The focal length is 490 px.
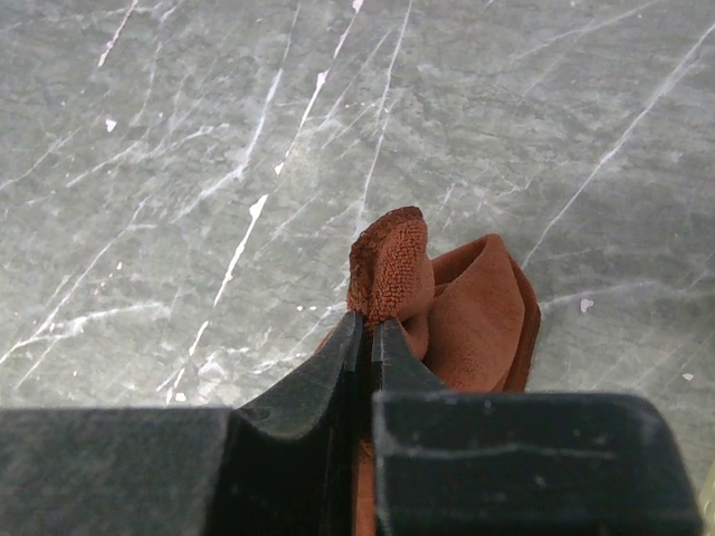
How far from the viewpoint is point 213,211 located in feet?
1.359

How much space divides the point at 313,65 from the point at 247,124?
75mm

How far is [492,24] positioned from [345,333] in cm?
34.2

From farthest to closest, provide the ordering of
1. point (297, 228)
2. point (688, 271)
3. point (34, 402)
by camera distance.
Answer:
point (34, 402), point (297, 228), point (688, 271)

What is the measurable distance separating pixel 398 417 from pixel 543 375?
31.9cm

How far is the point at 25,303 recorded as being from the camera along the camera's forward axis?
0.455 metres

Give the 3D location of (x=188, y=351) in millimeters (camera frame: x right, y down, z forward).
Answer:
(-135, 67, 400)

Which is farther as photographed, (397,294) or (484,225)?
(484,225)

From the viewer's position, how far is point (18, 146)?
488 millimetres

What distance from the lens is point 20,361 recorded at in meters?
0.446

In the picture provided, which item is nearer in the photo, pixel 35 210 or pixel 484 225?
pixel 484 225

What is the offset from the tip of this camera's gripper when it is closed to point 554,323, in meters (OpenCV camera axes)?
(0.131, 0.020, 0.174)

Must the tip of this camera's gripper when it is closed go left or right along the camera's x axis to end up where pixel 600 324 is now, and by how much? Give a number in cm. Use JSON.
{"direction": "right", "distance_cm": 15.9}

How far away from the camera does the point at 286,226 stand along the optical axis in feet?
1.289

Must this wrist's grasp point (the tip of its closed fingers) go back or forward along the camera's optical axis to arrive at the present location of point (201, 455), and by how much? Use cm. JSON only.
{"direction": "back", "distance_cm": 11.6}

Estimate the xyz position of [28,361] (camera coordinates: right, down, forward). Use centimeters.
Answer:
(-28.7, 8.2, 44.3)

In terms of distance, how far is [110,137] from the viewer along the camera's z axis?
458 millimetres

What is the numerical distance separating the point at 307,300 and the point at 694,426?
10.87 inches

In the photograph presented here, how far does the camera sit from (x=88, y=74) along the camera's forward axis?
0.478 metres

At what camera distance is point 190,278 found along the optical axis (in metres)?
0.410

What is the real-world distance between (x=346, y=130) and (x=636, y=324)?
258 mm

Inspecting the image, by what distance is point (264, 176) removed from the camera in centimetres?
40.6

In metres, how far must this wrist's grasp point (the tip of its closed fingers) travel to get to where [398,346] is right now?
0.040

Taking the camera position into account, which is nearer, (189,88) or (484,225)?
(484,225)

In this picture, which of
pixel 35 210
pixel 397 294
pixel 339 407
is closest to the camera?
pixel 339 407

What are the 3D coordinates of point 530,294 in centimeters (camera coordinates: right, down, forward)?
(11.7, 1.8, 32.0)

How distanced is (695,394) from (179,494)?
353mm
